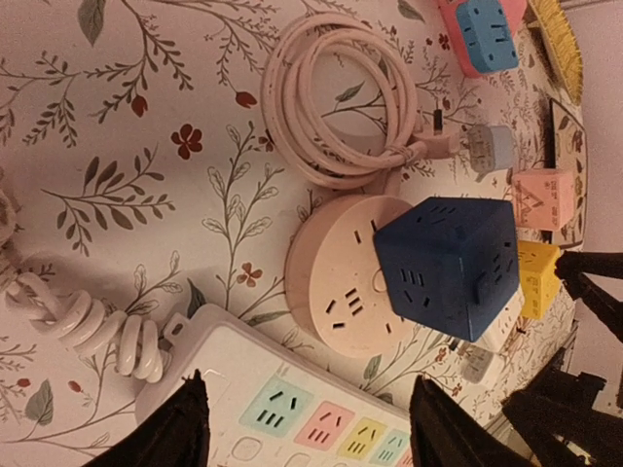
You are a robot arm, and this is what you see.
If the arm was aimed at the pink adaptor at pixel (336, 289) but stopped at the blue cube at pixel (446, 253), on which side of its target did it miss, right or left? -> right
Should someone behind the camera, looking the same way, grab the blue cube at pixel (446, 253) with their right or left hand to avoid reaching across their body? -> right
